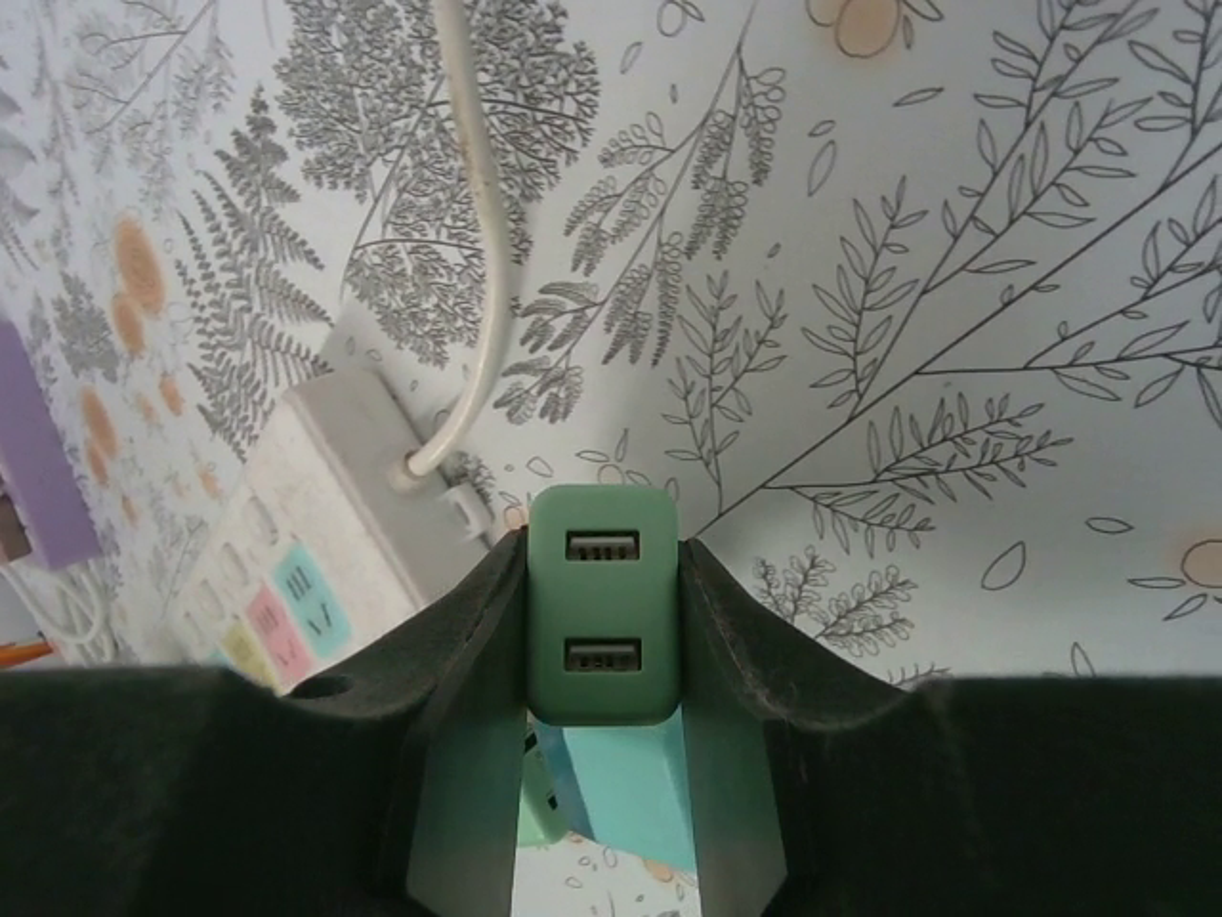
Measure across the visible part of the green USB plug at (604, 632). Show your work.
True size ≈ 4.0 cm
Endpoints: (604, 486), (604, 725)
Size in the image = 725 − 486 = 239 px
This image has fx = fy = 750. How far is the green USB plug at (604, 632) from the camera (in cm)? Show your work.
Distance = focal length × true size / size in the image = 750 × 4.0 / 239 = 12.6 cm
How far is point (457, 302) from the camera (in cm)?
19.7
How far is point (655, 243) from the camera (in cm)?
15.3
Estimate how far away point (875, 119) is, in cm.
12.0
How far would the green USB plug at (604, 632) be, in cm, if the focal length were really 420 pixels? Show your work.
Distance = focal length × true size / size in the image = 420 × 4.0 / 239 = 7.0 cm
